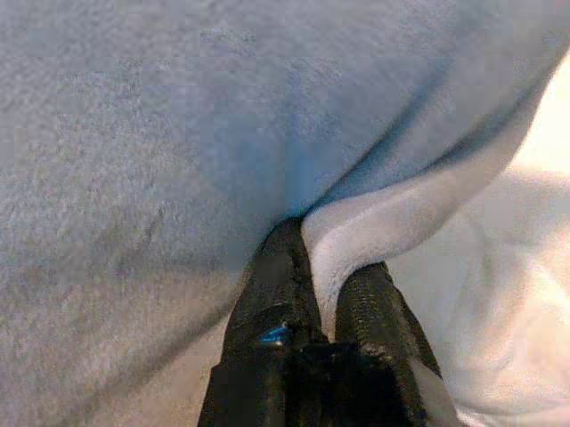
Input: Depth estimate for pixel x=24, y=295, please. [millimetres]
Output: 63 mm
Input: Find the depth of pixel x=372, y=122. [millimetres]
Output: 76 mm
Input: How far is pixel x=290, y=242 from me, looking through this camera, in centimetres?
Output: 7.7 cm
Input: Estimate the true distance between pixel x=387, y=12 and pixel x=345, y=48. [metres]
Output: 0.011 m
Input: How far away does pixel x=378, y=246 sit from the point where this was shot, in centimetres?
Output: 7.6 cm
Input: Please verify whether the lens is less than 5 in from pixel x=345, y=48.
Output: yes
